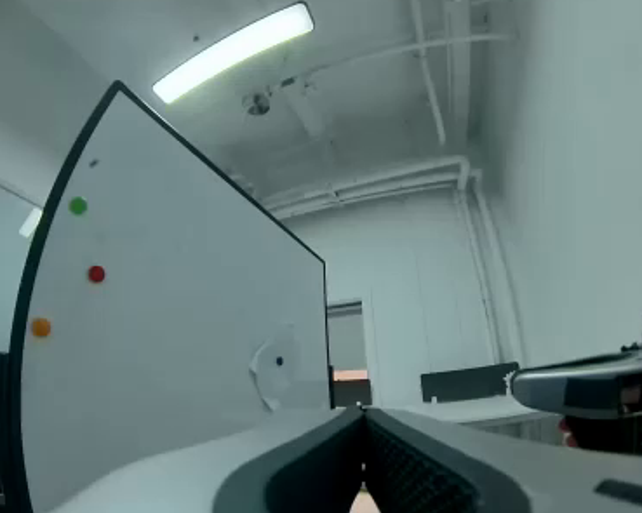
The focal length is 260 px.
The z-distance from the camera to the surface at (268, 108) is 1.816 m.
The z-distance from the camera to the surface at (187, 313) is 0.592 m.
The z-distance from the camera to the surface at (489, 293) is 2.018 m.
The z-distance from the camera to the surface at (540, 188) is 1.599 m.
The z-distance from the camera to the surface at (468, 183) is 2.490 m.
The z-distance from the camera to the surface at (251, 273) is 0.859 m.
